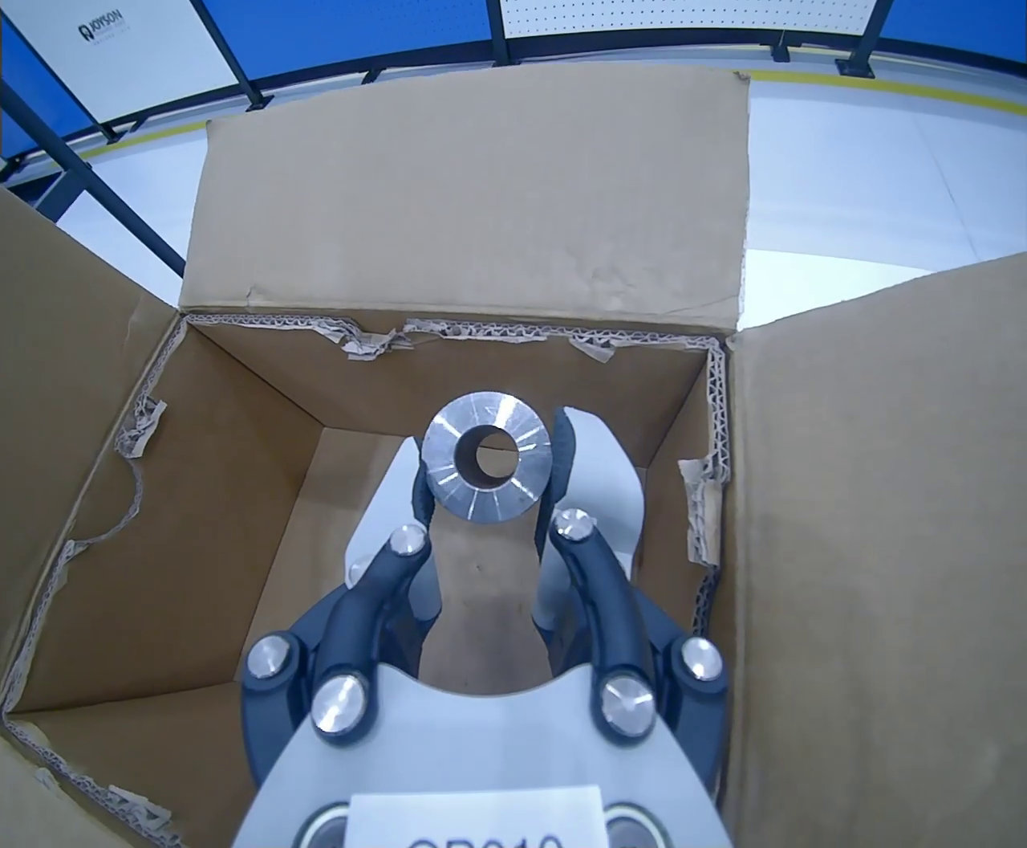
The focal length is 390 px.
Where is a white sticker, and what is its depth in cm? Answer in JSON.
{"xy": [477, 812], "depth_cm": 5.1}
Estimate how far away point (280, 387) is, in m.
0.305
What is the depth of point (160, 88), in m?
2.001
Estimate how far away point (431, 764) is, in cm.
5.5
